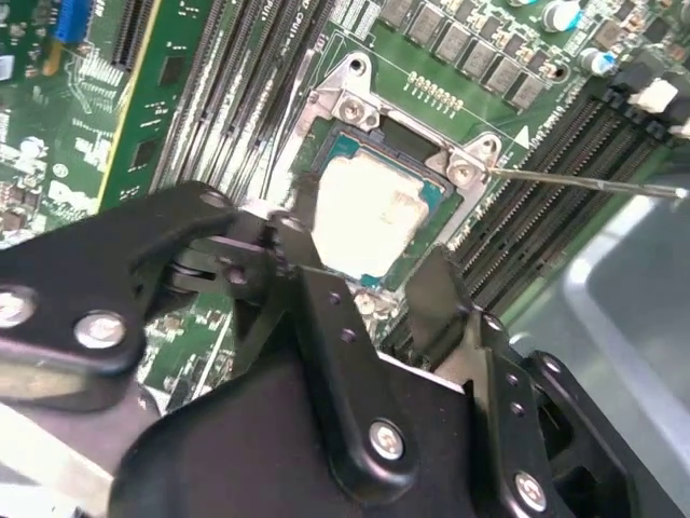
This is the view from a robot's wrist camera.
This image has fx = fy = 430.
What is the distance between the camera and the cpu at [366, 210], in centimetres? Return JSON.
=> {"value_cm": 16.3}
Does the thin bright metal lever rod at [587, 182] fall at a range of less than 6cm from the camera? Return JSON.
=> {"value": false}
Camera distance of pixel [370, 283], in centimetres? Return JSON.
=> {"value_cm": 18.2}
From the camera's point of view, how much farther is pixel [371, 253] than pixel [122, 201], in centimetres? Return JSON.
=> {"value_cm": 2.5}
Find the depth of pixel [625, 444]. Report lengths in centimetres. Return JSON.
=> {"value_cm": 9.4}
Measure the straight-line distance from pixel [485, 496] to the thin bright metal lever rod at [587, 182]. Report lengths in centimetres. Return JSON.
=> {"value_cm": 8.6}
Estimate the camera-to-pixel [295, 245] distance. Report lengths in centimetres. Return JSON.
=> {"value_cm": 10.5}
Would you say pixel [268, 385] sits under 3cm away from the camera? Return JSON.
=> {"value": false}
